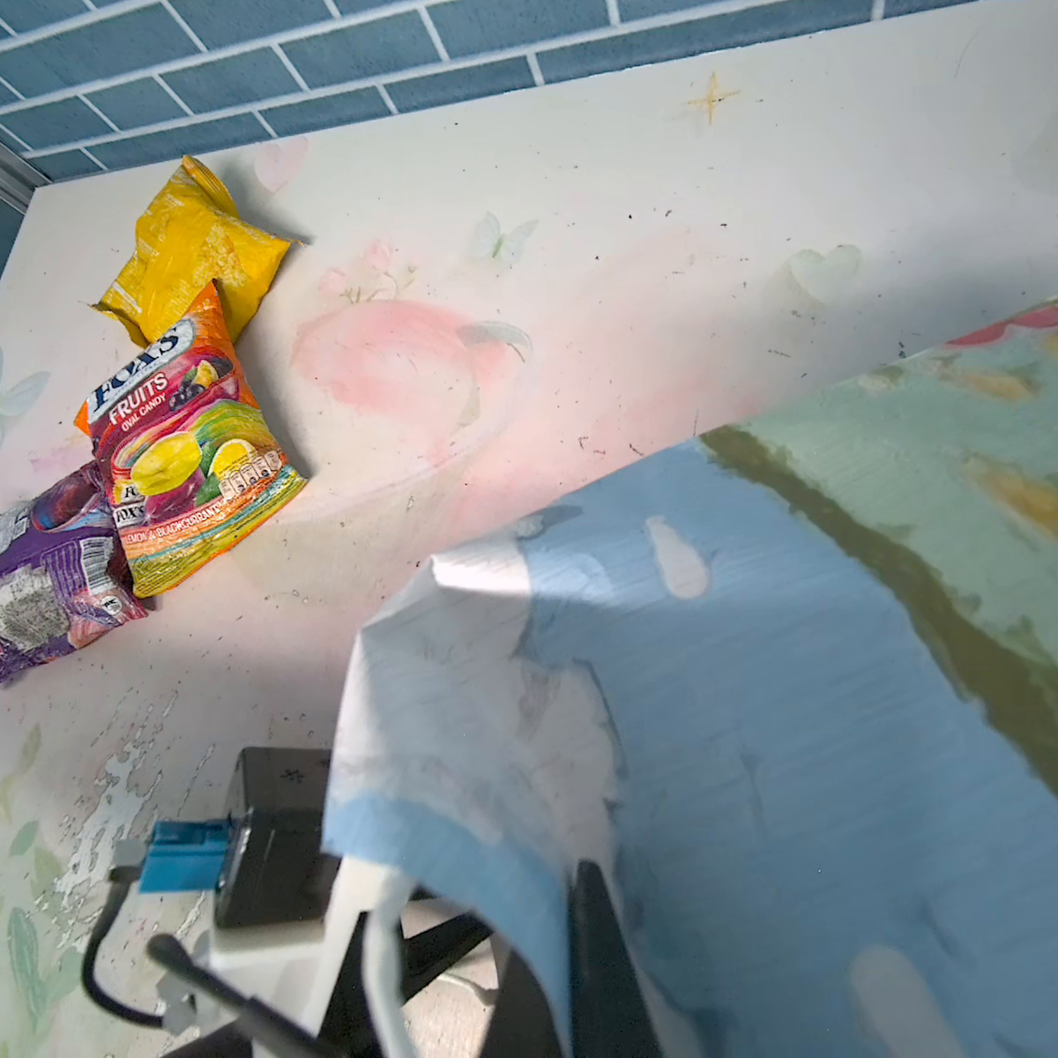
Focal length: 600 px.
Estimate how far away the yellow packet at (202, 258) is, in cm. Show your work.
Real span ≈ 11.7 cm
Opposite edges: (139, 345), (237, 211)
Span in pixels = √((237 − 139)² + (345 − 211)²) = 166 px
Distance from the camera = focal length × real span / span in pixels = 600 × 11.7 / 166 = 42.3 cm
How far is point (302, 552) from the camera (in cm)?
37.0
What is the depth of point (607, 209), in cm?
36.3
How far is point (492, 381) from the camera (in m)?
0.358
